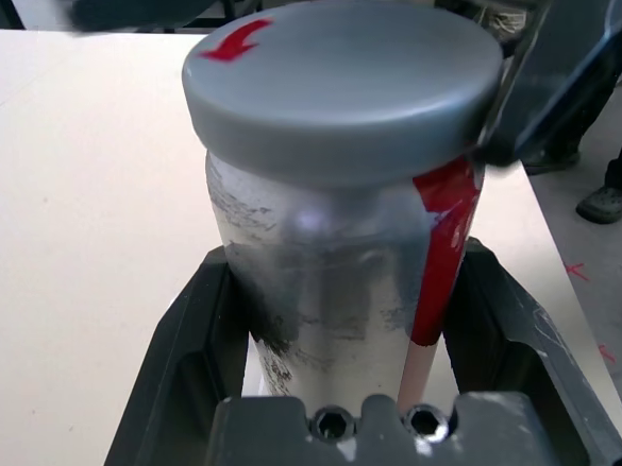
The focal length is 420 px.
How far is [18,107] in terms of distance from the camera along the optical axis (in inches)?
18.33

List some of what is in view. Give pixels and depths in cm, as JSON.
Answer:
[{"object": "bottle", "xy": [337, 293], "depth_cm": 8.8}, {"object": "red arrow", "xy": [234, 39], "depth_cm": 8.9}]

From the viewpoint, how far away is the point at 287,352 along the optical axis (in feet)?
0.35

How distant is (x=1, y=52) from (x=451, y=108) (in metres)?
0.72

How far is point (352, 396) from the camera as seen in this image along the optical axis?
0.11 meters

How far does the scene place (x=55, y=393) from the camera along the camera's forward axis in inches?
9.27

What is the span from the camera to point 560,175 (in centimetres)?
152.9

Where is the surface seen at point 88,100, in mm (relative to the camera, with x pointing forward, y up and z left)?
(489, 156, 261)

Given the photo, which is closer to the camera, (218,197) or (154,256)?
(218,197)

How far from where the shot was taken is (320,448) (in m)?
0.06

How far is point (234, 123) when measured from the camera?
2.75 inches

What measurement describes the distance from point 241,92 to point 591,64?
0.06 meters

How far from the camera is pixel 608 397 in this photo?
23.3 centimetres

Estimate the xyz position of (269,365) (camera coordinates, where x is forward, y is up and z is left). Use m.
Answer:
(0.122, -0.039, 0.012)

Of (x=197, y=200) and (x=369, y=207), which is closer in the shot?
(x=369, y=207)

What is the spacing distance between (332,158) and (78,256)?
302 millimetres
